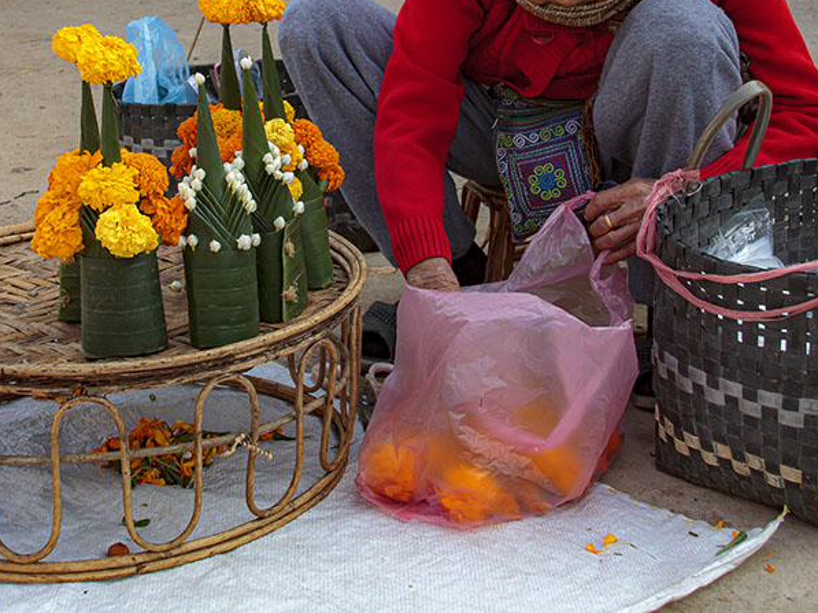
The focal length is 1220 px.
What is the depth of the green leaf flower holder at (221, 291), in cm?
145.3
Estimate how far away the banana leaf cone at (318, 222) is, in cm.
165.6
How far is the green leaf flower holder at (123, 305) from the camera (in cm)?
142.6
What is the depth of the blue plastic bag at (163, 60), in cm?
242.4
